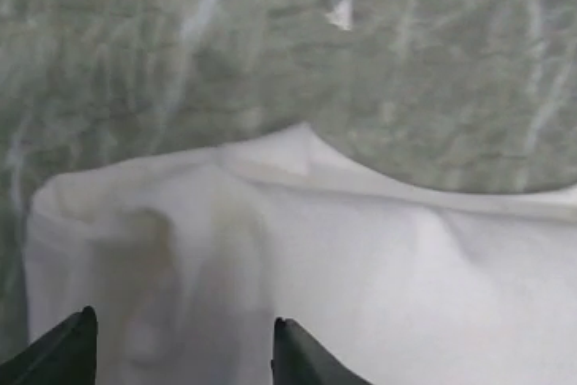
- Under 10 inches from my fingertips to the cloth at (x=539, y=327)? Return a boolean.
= true
